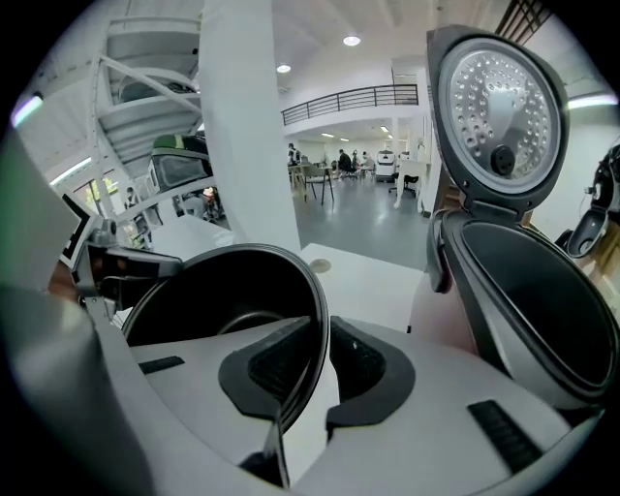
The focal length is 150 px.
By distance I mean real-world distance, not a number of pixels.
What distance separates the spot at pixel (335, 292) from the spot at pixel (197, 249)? Estimated: 1.04 m.
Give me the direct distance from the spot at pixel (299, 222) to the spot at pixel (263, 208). 1.62 m
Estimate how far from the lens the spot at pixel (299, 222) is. It's roughly 2.17 m from the lens.
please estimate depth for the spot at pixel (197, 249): The camera is 0.85 m from the spot at pixel (197, 249).
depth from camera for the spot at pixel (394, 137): Its depth is about 3.75 m.
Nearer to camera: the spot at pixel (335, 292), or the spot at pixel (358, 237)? The spot at pixel (335, 292), it seems.
